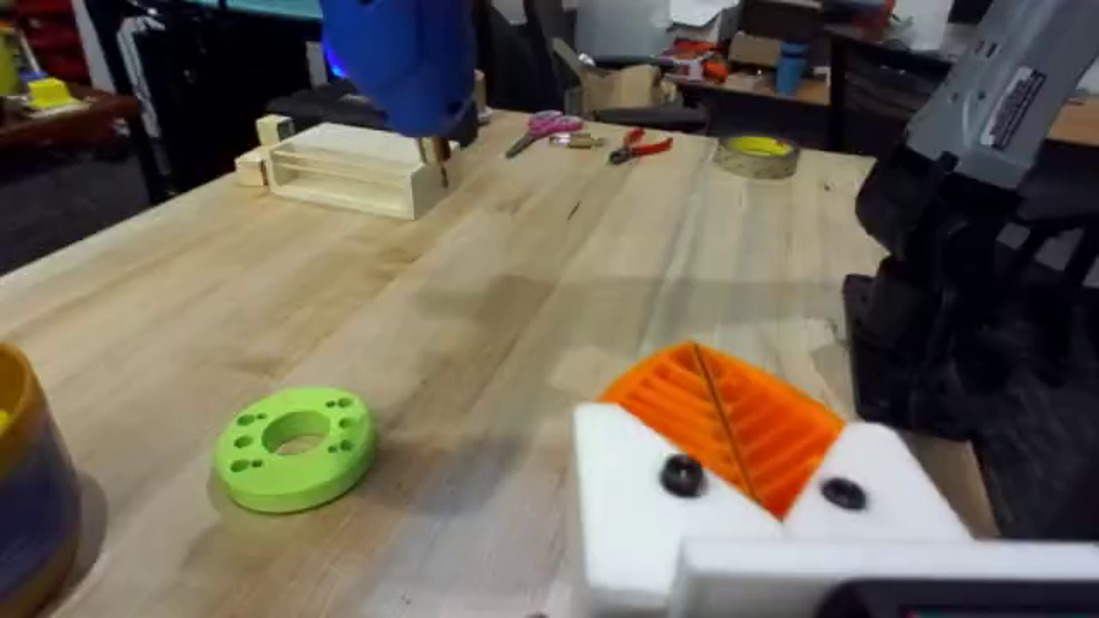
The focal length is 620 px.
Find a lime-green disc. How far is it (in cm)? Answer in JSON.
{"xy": [296, 450], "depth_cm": 37.5}
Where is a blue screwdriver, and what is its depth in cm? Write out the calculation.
Pixel: (404, 71)
Edges: (342, 69), (473, 69)
Span in pixels = 473 - 342 = 131 px
Actual span: about 4.2 cm
Depth = focal length * actual span / span in pixels = 620 * 4.2 / 131 = 19.9 cm
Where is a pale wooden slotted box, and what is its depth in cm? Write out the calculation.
Pixel: (346, 170)
Edges: (270, 152), (444, 185)
Span in pixels = sqrt((444 - 270)^2 + (185 - 152)^2) = 177 px
Actual span: about 19.9 cm
Depth = focal length * actual span / span in pixels = 620 * 19.9 / 177 = 69.7 cm
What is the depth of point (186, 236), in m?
0.616
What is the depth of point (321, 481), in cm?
33.7
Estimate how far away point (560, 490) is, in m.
0.361
